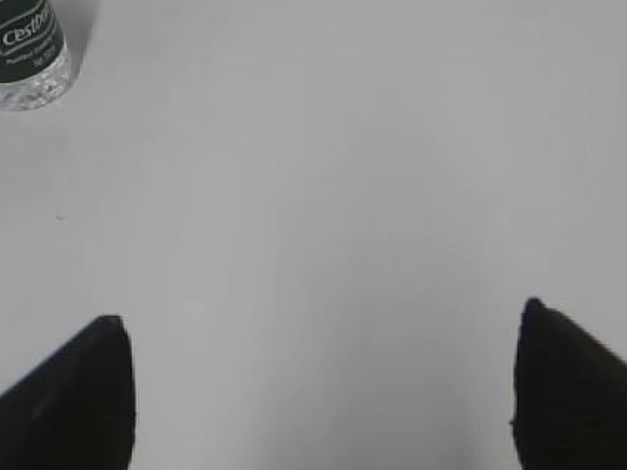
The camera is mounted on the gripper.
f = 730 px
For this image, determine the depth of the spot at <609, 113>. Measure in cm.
43.9 centimetres
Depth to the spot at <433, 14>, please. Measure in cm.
48.7 centimetres
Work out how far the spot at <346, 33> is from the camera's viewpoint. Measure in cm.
47.8 centimetres
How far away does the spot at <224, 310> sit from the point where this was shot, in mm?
370 millimetres
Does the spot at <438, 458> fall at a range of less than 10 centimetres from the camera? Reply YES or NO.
NO
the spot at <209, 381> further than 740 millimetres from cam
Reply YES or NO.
NO
